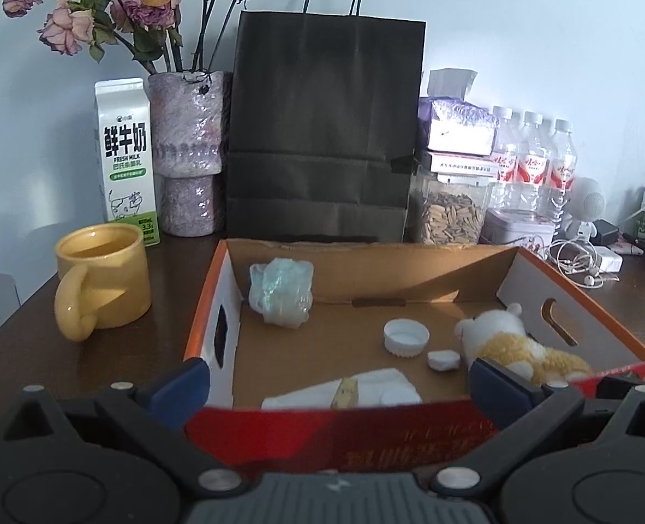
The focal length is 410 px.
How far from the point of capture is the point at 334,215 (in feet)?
1.873

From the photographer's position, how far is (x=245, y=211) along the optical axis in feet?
1.867

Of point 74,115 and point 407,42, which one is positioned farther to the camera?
point 74,115

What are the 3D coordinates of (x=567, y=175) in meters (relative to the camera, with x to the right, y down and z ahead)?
(0.425, -0.151, 0.608)

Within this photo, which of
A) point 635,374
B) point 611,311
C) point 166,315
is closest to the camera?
point 635,374

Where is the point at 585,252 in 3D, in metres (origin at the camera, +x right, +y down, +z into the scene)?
(0.428, -0.015, 0.567)

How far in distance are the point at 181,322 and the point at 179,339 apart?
0.030 m

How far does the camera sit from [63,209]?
67.8 cm

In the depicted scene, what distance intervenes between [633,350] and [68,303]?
46.0cm

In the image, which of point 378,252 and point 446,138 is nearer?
point 378,252

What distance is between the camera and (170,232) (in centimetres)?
58.8

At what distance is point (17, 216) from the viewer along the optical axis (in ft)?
2.236

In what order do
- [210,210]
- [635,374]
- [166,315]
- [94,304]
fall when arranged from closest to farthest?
[635,374] < [94,304] < [166,315] < [210,210]

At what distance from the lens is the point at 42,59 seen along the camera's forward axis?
559 mm

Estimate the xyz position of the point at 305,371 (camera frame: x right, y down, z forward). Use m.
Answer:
(-0.014, 0.090, 0.327)

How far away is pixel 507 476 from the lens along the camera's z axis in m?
0.059

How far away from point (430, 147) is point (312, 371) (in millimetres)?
334

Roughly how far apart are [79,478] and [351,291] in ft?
1.246

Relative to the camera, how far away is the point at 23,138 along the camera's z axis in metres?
0.618

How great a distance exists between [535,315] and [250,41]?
1.592ft

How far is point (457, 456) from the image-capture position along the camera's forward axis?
0.228 meters

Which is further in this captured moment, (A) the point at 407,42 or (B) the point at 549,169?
(B) the point at 549,169

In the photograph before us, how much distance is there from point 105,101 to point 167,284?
10.00 inches
